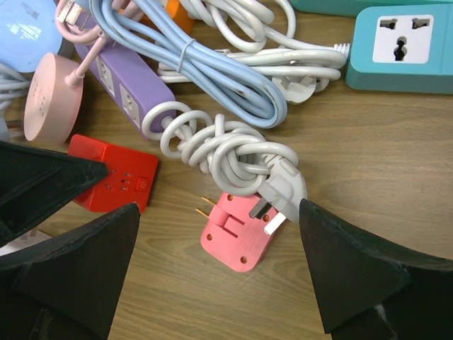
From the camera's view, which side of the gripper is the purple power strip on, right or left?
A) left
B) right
A)
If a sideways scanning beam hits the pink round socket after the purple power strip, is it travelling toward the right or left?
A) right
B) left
B)
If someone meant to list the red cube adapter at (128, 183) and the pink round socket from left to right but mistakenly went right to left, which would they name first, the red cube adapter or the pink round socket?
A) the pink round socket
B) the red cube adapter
B)
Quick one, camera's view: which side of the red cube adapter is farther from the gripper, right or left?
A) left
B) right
A)
